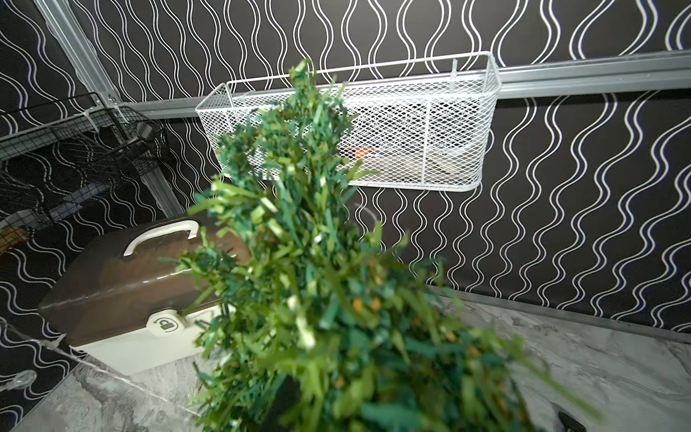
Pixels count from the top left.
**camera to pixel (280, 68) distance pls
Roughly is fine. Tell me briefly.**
The distance between the lens and pixel (280, 68) is 43 cm.

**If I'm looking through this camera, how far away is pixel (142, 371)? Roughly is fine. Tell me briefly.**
The camera is separated from pixel (142, 371) by 48 cm.

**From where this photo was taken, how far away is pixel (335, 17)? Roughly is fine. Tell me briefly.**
Pixel (335, 17) is at a depth of 36 cm.

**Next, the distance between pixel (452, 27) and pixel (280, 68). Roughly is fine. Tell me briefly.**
distance from pixel (452, 27) to pixel (280, 68) is roughly 28 cm

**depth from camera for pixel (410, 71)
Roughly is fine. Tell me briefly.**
The camera sees pixel (410, 71) at a depth of 37 cm.

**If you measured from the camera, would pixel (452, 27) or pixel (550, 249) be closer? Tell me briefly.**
Comparing pixel (452, 27) and pixel (550, 249), the smaller distance from the camera belongs to pixel (452, 27).

